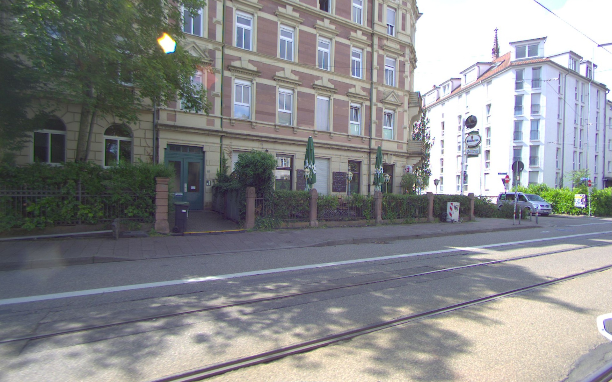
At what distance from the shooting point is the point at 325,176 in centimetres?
2015

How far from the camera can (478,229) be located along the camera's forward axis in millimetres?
13726

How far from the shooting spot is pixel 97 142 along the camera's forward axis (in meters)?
13.8

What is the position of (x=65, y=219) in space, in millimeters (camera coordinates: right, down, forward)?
(-6662, 698, 8599)

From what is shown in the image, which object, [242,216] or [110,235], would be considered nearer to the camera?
[110,235]

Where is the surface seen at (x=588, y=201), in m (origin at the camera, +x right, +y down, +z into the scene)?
(23.45, 0.70, 26.27)

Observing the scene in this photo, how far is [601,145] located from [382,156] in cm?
3980

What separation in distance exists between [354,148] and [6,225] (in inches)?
677

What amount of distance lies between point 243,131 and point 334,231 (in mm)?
8683

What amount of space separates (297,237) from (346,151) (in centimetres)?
1181

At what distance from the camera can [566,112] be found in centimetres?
3658

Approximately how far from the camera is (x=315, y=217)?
12842mm

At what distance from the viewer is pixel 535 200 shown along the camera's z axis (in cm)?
2739

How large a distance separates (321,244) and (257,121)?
10.2 metres

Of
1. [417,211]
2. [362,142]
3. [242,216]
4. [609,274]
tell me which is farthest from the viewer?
[362,142]

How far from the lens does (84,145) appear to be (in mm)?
9775

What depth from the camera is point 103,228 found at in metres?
8.99

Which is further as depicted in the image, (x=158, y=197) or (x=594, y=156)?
(x=594, y=156)

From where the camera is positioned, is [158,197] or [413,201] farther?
[413,201]

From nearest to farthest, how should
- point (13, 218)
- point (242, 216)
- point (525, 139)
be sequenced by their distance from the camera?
point (13, 218) → point (242, 216) → point (525, 139)

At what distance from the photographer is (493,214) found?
22.1 meters

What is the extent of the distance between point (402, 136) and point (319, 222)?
1328 centimetres

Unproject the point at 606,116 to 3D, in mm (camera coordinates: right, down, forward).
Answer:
(41155, -10177, 43276)
